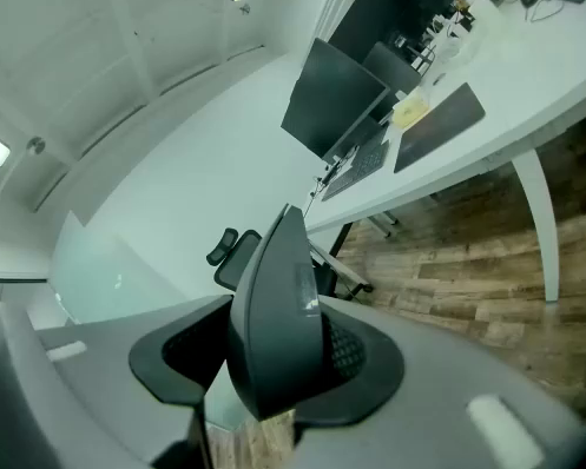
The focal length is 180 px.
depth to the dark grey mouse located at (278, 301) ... 9.1cm.
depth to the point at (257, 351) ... 7.9cm.
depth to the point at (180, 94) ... 184.1cm.
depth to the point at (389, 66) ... 49.3cm.
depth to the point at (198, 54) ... 180.5cm.
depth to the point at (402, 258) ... 120.3cm.
